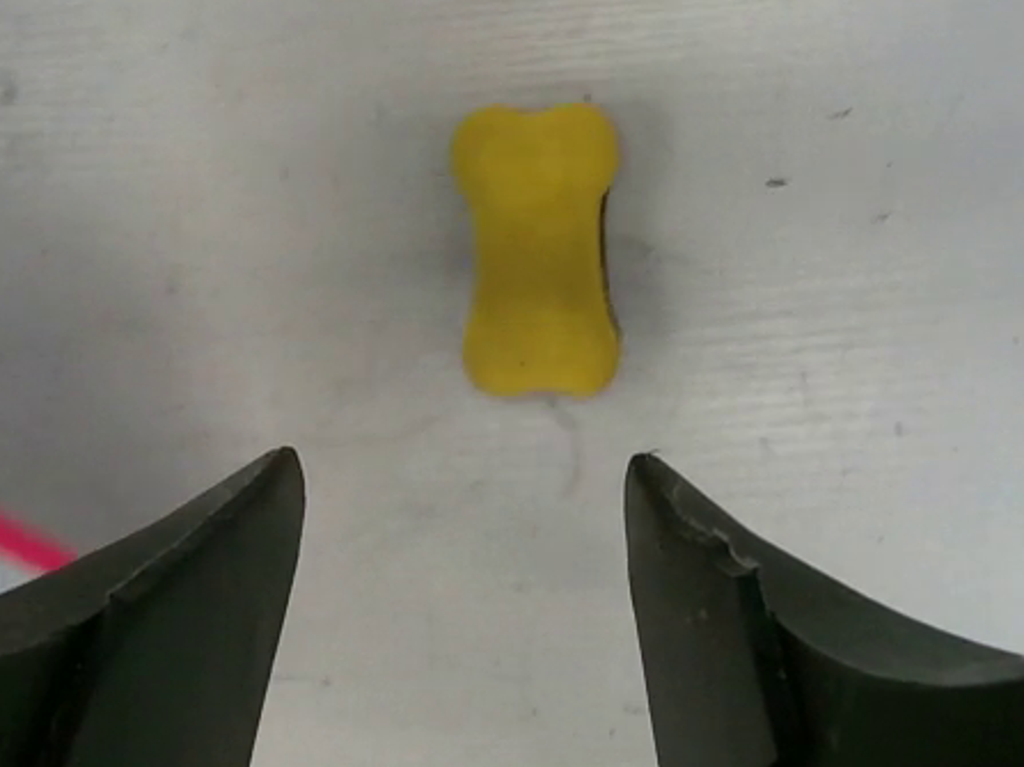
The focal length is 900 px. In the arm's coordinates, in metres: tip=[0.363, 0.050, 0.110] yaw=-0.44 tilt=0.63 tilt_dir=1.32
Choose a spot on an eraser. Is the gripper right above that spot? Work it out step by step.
Eraser: at (539, 252)
Going straight down, the gripper lands at: (520, 353)
Offset right in the image ≈ 0.004 m
Offset up in the image ≈ 0.026 m
Image right, in the arm's axes = (cos(yaw), sin(yaw)) = (cos(-0.44), sin(-0.44)) = (0.905, -0.426)
Image up, in the arm's axes = (-sin(yaw), cos(yaw)) = (0.426, 0.905)
Move = offset right · image right + offset up · image up = 0.004 · (0.905, -0.426) + 0.026 · (0.426, 0.905) = (0.015, 0.022) m
Target = tip + move = (0.363, 0.050) + (0.015, 0.022) = (0.378, 0.072) m
Length of the move = √(0.015² + 0.022²) = 0.027 m
Lined up (within 0.02 m)? 0.027 ≥ 0.02, so no
